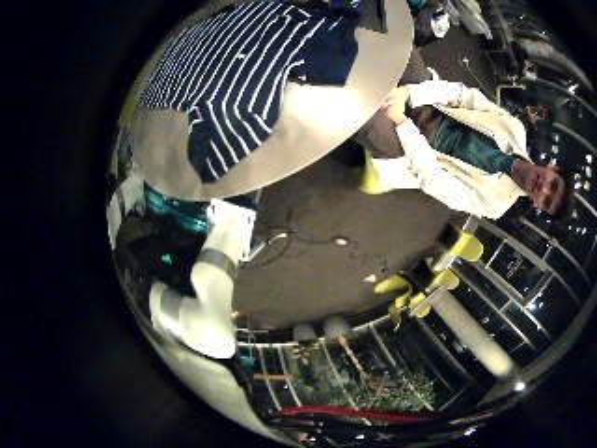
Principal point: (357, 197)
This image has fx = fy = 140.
sensor-to-point at (454, 139) distance = 49.5cm
sensor-to-point at (430, 228) distance = 206.3cm
sensor-to-point at (306, 163) distance = 27.1cm
sensor-to-point at (472, 111) distance = 43.7cm
sensor-to-point at (418, 290) distance = 234.5cm
